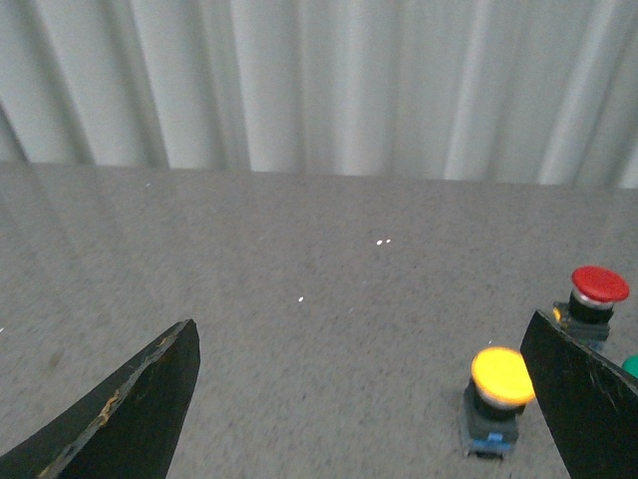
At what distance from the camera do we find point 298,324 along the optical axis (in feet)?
1.219

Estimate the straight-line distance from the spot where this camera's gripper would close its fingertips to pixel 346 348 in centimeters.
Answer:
25.5

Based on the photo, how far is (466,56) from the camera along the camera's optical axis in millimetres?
517

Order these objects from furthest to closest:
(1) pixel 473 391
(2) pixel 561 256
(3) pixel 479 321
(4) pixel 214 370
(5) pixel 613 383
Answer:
(2) pixel 561 256 → (3) pixel 479 321 → (4) pixel 214 370 → (1) pixel 473 391 → (5) pixel 613 383

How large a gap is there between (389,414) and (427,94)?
0.444 meters

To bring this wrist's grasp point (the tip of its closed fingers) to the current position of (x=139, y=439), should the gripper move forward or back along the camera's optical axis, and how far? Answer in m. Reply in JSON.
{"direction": "back", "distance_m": 0.029}

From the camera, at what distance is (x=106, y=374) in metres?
0.333

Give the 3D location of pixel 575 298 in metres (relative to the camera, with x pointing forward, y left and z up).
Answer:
(0.306, -0.199, -0.041)

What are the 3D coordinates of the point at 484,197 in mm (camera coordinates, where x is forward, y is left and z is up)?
(559, -234, 68)

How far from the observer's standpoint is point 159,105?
614mm

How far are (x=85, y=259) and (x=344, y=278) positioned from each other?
0.307 meters

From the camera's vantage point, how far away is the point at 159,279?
43.3 cm

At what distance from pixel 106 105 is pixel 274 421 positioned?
59.2 centimetres

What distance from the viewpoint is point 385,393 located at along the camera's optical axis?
30.9 centimetres

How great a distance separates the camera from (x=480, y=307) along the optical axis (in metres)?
0.381

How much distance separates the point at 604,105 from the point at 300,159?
0.439 metres

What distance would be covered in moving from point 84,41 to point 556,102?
68.5 cm

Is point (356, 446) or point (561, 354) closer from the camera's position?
point (561, 354)

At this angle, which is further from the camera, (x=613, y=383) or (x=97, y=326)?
(x=97, y=326)

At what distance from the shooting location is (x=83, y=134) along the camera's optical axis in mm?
673

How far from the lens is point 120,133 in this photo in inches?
26.56

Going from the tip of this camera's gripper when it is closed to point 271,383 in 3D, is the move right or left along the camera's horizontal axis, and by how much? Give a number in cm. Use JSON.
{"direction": "left", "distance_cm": 4.7}

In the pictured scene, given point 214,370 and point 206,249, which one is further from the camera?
point 206,249

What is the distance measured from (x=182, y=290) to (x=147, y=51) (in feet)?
1.232

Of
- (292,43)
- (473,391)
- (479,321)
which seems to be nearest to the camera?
(473,391)

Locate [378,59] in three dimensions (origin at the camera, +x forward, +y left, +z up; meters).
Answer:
(0.543, -0.082, 0.255)

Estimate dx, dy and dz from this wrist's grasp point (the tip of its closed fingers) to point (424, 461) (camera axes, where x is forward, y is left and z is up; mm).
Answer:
(165, -62, -124)
